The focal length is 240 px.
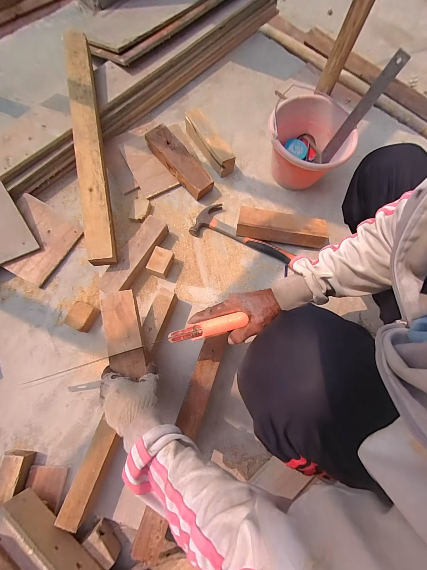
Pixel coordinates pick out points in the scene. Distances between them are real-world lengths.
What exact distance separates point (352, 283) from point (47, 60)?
3.941ft

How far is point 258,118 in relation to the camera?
864 mm

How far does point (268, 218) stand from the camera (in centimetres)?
68.7

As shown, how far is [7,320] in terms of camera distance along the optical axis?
0.635m

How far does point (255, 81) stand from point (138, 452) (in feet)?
3.957

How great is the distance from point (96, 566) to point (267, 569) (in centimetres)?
49.2

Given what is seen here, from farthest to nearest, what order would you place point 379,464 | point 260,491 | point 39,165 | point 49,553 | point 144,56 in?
point 144,56, point 39,165, point 49,553, point 260,491, point 379,464

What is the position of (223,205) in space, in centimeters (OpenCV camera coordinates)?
(3.0, -25.0, 75.7)

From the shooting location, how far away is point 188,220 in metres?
0.748

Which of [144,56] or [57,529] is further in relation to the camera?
[144,56]

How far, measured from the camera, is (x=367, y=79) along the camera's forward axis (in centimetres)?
119.4

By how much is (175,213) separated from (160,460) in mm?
633

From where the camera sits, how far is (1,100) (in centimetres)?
86.2

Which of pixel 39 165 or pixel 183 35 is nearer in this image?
pixel 39 165

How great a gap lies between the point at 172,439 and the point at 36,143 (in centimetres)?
86.5

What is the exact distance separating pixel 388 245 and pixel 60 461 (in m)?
0.786

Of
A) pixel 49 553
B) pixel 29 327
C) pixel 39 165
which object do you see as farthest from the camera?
pixel 39 165

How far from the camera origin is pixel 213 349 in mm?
556

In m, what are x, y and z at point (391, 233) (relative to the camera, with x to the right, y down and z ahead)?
(0.253, -0.073, 0.345)

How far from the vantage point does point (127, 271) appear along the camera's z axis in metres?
0.644

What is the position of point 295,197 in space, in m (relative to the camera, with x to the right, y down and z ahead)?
(0.267, -0.286, 0.792)

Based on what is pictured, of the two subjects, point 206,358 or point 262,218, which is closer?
point 206,358

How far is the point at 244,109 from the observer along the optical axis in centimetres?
86.9
